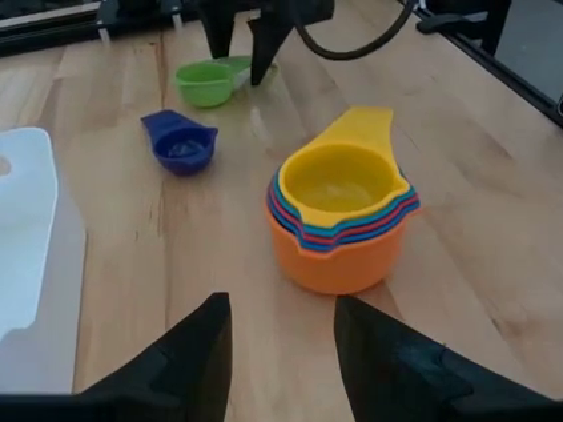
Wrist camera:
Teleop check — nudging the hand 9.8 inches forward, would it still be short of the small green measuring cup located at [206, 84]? Yes
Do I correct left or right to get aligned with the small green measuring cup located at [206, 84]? Left
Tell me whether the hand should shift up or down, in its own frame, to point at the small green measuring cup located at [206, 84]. Up
